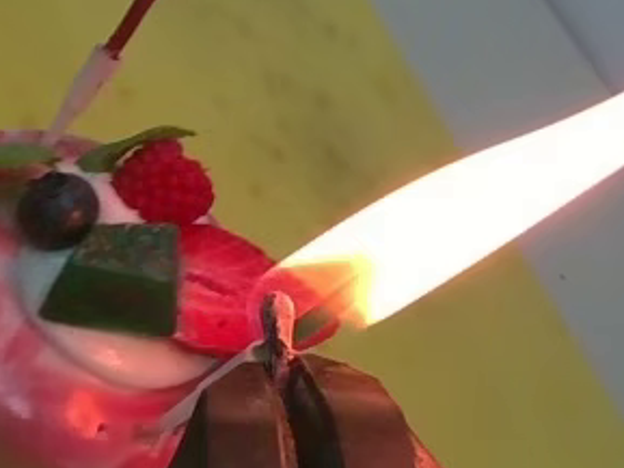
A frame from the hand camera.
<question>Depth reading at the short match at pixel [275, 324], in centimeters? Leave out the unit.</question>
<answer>11.0</answer>
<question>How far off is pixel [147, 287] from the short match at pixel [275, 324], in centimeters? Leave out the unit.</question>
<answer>3.6</answer>
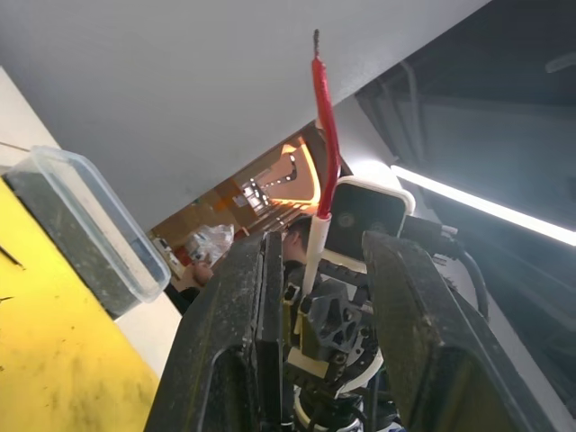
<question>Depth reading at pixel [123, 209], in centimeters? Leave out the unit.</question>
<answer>53.0</answer>
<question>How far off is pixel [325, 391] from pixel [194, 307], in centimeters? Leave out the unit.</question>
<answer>12.2</answer>
